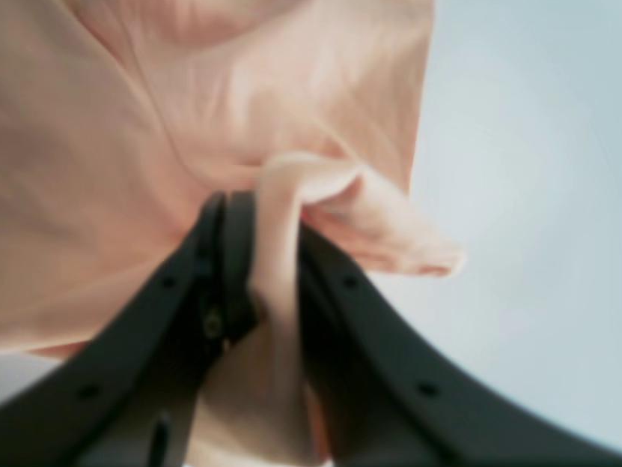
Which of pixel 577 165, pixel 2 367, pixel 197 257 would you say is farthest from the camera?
pixel 577 165

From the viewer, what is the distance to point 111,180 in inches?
7.00

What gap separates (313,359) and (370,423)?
0.025m

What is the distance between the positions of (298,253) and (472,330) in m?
0.141

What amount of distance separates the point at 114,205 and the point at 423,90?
0.542ft

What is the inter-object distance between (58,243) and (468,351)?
0.646ft

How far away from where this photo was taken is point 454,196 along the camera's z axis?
217mm

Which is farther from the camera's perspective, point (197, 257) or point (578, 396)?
point (578, 396)

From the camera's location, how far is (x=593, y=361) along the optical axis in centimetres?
21.0

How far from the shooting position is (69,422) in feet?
0.154

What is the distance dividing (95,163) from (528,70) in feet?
0.742

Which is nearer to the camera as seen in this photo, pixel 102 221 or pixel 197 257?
pixel 197 257

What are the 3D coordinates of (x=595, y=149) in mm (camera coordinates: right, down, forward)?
(145, -43, 230)

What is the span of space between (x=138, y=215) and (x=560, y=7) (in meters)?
0.252

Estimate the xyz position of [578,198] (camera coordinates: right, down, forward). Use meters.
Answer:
(0.133, -0.017, 0.225)

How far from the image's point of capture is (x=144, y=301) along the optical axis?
0.244 ft

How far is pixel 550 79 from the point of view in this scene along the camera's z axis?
23.5 centimetres

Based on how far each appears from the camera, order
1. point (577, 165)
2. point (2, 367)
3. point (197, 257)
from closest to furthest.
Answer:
point (197, 257) → point (2, 367) → point (577, 165)

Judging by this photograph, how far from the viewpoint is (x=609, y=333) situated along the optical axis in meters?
0.213

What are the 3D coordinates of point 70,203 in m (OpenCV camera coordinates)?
(-0.109, -0.014, 0.174)

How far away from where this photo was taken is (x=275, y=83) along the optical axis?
0.194m

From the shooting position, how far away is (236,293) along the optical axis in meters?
0.091

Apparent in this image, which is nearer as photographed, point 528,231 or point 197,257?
point 197,257
